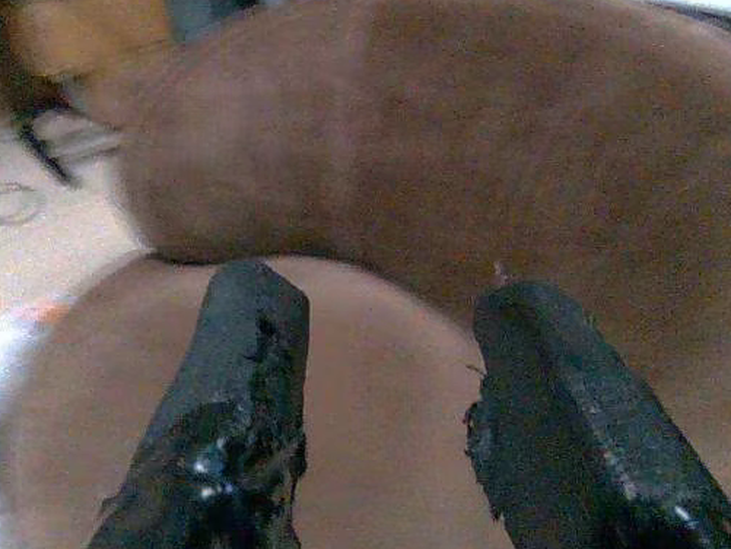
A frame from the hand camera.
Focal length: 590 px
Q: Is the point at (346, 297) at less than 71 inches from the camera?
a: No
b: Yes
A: b
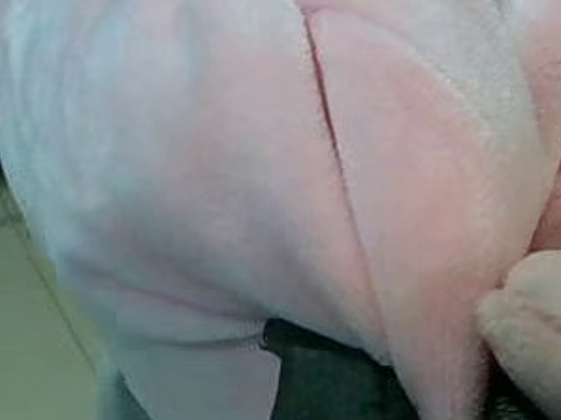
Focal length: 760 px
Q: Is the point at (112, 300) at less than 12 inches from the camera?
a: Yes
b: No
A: a
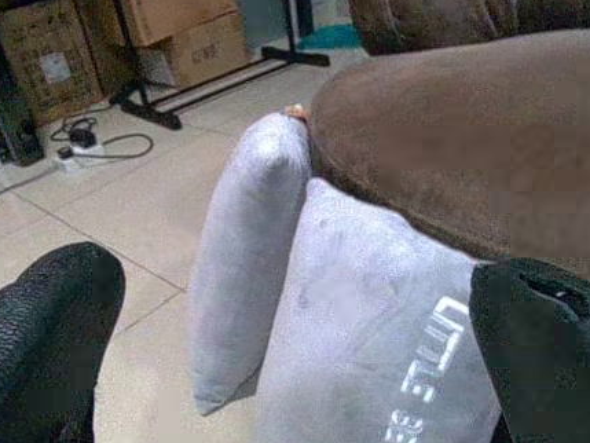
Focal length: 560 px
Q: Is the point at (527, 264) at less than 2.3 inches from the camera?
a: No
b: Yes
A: a
